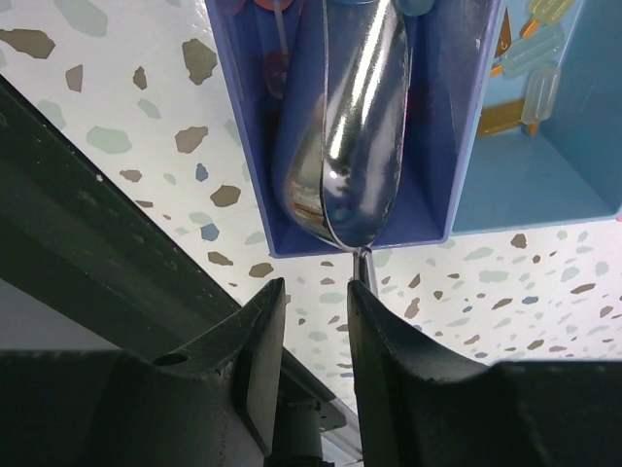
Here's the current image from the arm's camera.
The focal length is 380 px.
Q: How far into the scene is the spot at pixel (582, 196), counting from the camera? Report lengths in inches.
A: It's 6.4 inches away.
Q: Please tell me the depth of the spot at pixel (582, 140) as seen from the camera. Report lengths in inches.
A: I'd estimate 6.5 inches.
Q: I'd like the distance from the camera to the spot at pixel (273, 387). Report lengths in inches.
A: Looks like 4.5 inches.
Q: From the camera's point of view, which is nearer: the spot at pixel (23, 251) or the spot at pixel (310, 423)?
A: The spot at pixel (23, 251) sits closer.
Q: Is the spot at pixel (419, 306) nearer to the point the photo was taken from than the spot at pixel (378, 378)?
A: no
